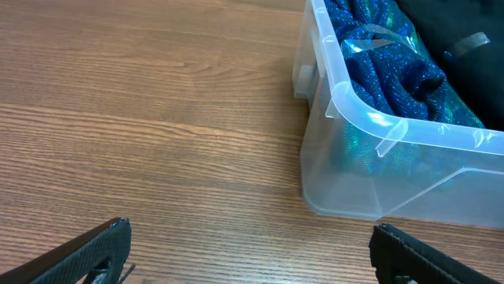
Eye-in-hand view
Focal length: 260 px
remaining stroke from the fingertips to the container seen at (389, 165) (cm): 7.6
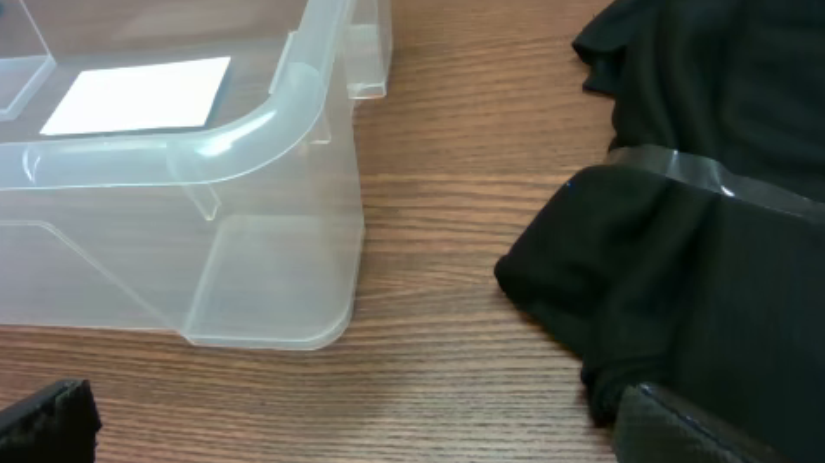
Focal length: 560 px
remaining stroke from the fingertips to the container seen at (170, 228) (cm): 8.7
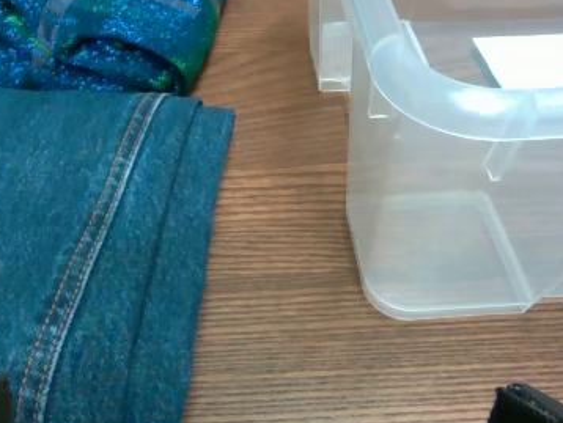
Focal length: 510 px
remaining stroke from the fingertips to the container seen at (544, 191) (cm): 8.5
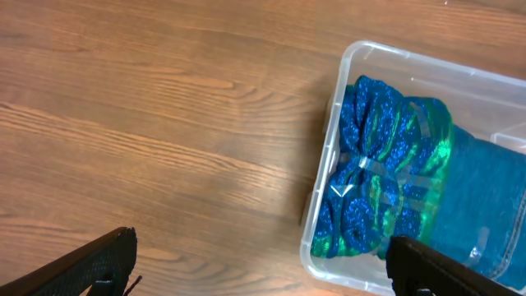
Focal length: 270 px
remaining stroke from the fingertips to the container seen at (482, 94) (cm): 27.9
